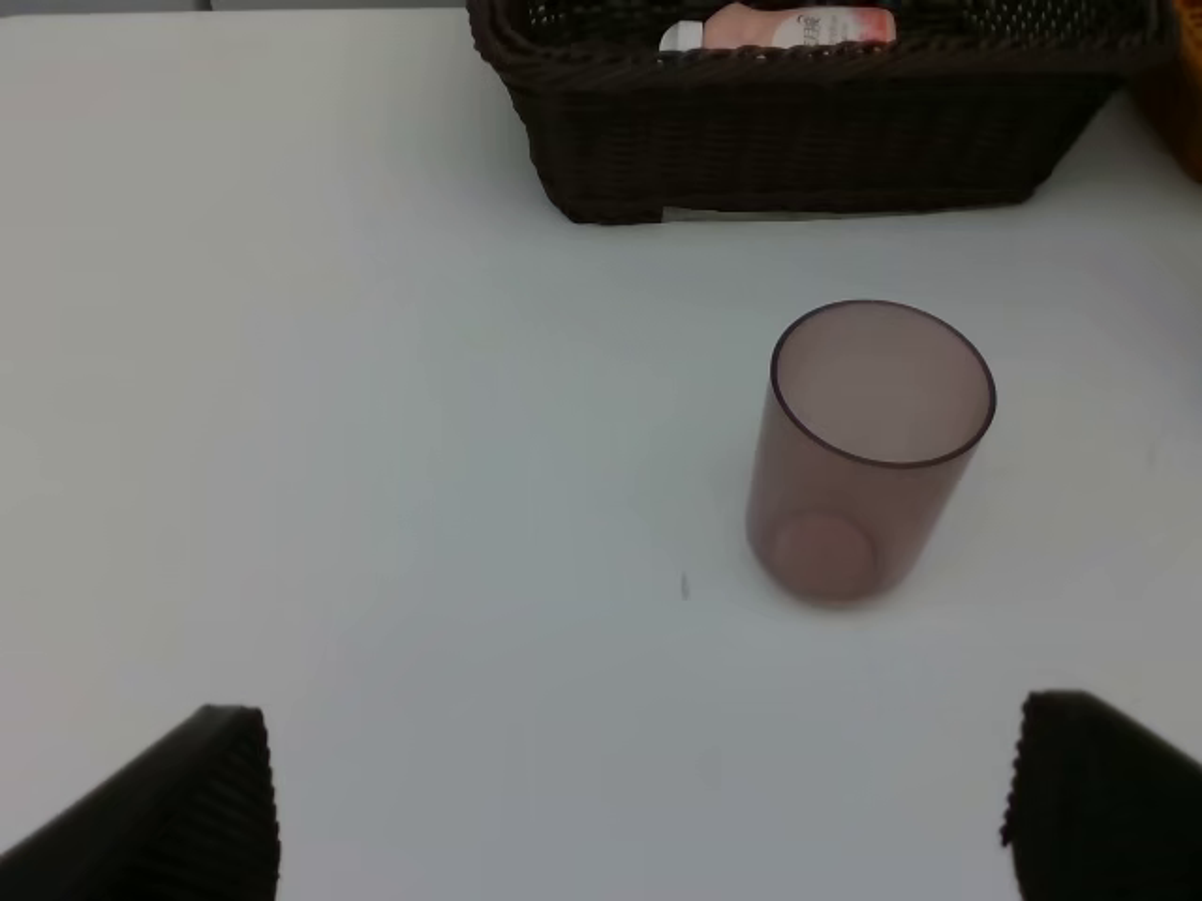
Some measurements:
Question: Determine the distance from the mauve cup @ <883, 395> to the dark brown basket @ <962, 113>. Round it. Write numbers in words.
Answer: Seven inches.

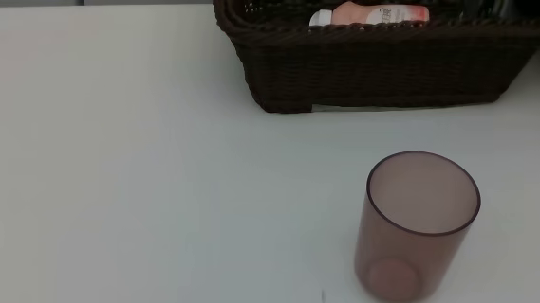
Question: Determine the distance from the dark brown basket @ <448, 61> to the mauve cup @ <423, 199>. Round it. Write numbers in words.
Answer: Six inches.

